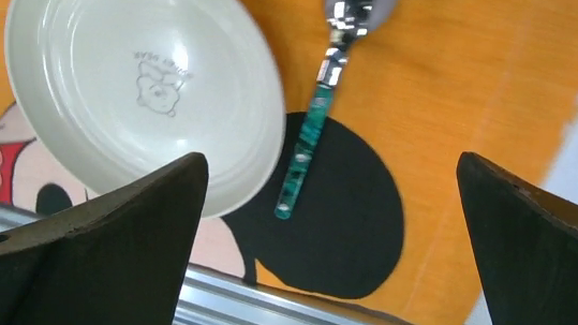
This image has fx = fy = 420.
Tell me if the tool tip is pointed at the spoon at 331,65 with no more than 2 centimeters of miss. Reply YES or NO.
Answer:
NO.
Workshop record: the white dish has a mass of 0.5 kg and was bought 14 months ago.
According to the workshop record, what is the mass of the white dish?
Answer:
The white dish has a mass of 0.5 kg.
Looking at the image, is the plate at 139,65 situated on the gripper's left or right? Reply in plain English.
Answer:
In the photo, the plate at 139,65 is found to the left of the gripper.
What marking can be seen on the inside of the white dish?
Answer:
It has a small line drawing of a cartoon animal.
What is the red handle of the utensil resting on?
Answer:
The handle is green, not red; it rests on a black patch.
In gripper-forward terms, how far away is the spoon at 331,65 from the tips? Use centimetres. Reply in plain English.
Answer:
Moving straight along its axis, the tool tip reaches the level of the spoon at 331,65 after 10.4 centimeters.
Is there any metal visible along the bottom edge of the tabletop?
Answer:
Yes, a silvery metal strip.
